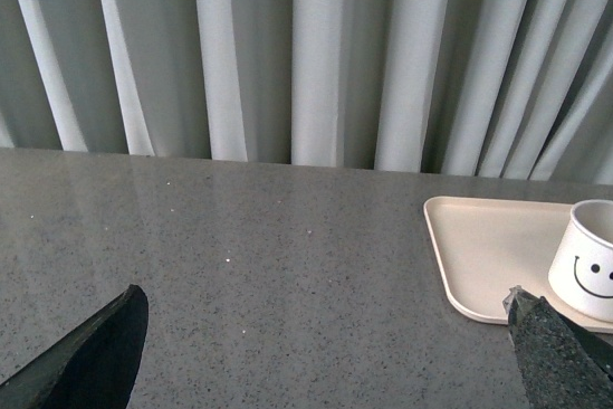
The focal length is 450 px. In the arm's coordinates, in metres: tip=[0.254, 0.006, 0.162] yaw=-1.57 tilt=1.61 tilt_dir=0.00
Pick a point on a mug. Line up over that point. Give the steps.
Mug: at (600, 265)
Spot straight below the gripper: below the picture
Error right in the picture ≈ 0.279 m
Error up in the picture ≈ 0.245 m
Picture right, in the arm's axes = (cos(yaw), sin(yaw)) = (cos(-1.57), sin(-1.57)) = (0.001, -1.000)
Picture up, in the arm's axes = (-sin(yaw), cos(yaw)) = (1.000, 0.001)
Move = error right × picture right + error up × picture up = 0.279 × (0.001, -1.000) + 0.245 × (1.000, 0.001) = (0.245, -0.279) m
Target = tip + move = (0.254, 0.006) + (0.245, -0.279) = (0.499, -0.273) m
Distance to move = √(0.245² + (-0.279)²) = 0.371 m
Lined up to begin with (within 0.02 m)? 0.371 ≥ 0.02, so no
